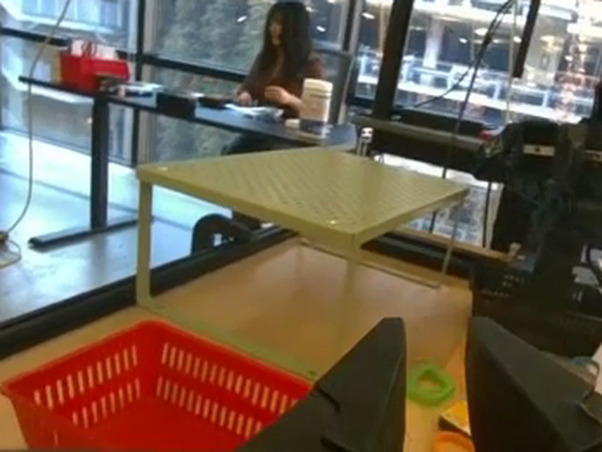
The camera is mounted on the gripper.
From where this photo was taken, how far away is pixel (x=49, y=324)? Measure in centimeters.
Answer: 47.7 centimeters
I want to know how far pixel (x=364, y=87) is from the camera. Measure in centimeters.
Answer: 277.8 centimeters
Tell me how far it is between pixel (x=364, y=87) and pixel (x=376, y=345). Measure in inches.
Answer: 110.1 inches
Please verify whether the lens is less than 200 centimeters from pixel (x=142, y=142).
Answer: No
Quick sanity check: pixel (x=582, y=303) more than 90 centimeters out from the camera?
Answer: No
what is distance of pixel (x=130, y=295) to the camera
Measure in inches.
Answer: 21.8 inches
